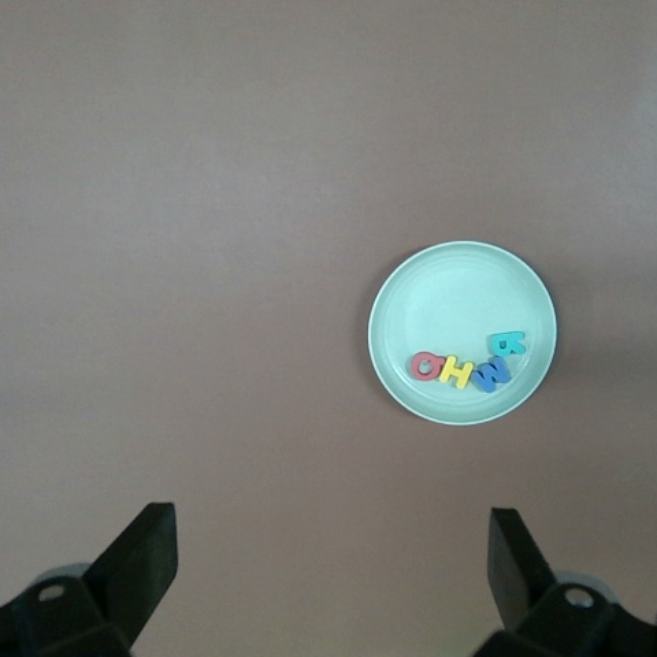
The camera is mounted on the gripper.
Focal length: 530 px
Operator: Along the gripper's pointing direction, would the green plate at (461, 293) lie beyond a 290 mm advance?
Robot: yes
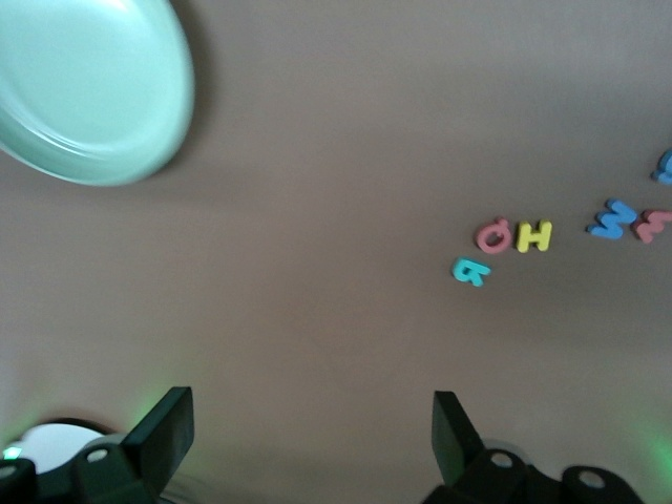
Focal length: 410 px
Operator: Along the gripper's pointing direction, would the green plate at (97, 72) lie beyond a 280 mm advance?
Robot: no
